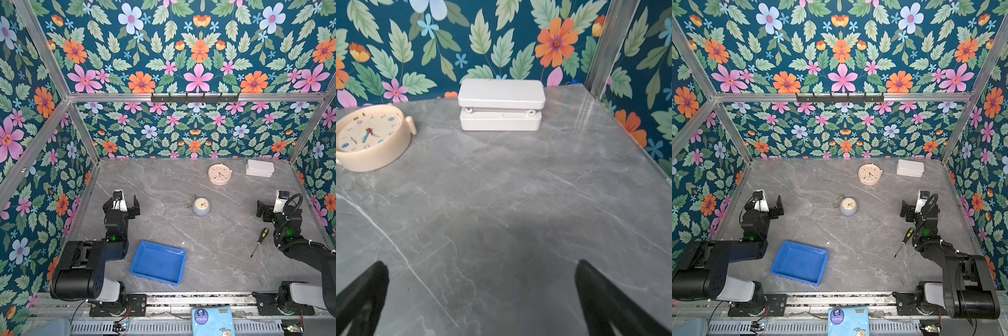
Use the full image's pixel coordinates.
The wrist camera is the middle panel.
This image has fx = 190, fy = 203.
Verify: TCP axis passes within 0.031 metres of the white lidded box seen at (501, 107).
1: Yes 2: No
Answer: 2
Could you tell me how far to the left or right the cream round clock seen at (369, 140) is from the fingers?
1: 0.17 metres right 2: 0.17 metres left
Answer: 2
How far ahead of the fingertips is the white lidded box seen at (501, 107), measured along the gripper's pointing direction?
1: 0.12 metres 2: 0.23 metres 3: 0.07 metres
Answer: 2
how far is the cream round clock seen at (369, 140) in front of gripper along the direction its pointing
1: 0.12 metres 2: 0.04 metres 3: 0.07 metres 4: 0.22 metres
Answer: 4
